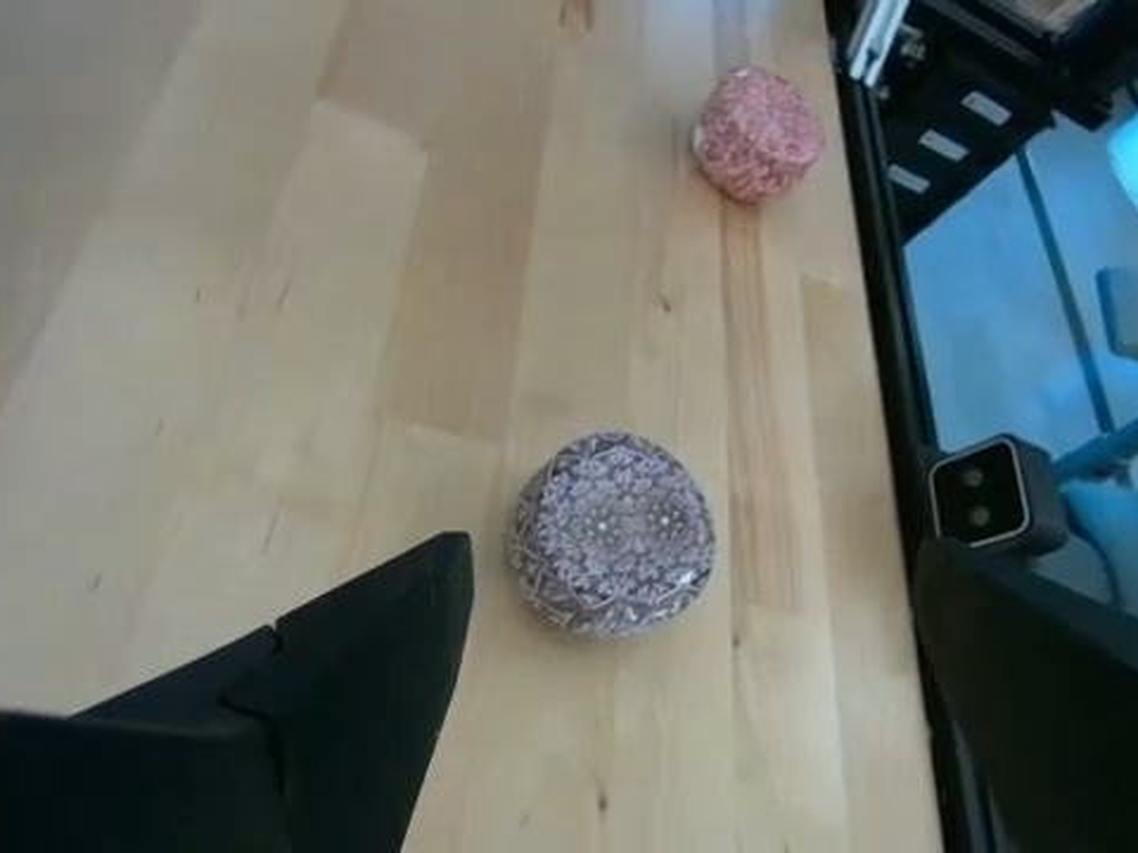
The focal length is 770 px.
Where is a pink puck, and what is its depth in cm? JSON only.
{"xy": [759, 133], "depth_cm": 36.6}
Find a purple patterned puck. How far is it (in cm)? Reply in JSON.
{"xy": [610, 534], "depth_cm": 23.6}
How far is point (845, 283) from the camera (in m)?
0.414
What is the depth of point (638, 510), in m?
0.243
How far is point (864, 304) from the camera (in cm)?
41.5
